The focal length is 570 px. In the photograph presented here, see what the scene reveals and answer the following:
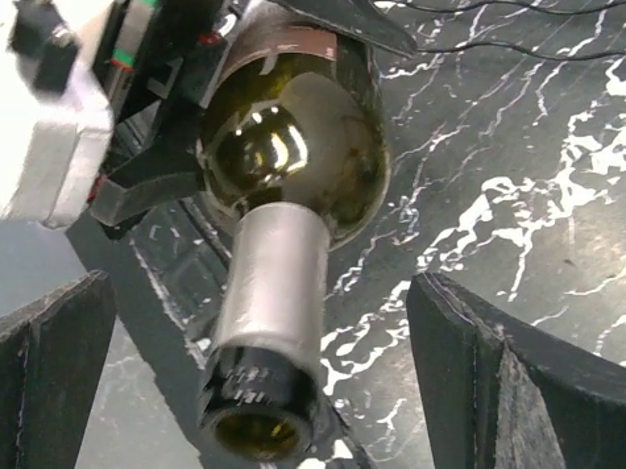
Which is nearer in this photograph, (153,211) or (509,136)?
(509,136)

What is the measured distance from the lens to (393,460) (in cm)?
43.7

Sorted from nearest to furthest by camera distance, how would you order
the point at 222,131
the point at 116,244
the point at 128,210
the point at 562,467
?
the point at 562,467 < the point at 222,131 < the point at 128,210 < the point at 116,244

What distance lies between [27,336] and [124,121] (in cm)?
16.6

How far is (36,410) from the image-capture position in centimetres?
10.0

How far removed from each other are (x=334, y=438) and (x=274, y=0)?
1.164ft

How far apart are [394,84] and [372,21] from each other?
24.8cm

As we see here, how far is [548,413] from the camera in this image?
0.244 feet

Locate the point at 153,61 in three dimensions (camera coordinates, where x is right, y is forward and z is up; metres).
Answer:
(-0.058, 0.203, 0.063)

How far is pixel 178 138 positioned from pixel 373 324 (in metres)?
0.254

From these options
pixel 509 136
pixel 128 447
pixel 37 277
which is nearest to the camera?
pixel 509 136

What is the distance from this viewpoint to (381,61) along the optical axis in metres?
0.479

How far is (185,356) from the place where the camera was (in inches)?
20.33

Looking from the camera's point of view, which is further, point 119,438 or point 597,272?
point 119,438

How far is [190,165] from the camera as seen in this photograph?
249 mm

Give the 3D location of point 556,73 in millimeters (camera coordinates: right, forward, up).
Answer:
(181, 426, 120)

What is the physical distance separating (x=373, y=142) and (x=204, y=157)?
62 mm

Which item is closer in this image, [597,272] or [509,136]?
[597,272]

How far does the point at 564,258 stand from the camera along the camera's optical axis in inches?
16.12

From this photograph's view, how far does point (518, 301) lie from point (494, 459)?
0.346 meters

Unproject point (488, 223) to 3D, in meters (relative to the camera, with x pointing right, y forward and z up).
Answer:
(0.130, 0.432, 0.009)

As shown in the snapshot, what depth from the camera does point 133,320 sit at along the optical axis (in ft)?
1.780

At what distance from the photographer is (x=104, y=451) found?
53.9 cm
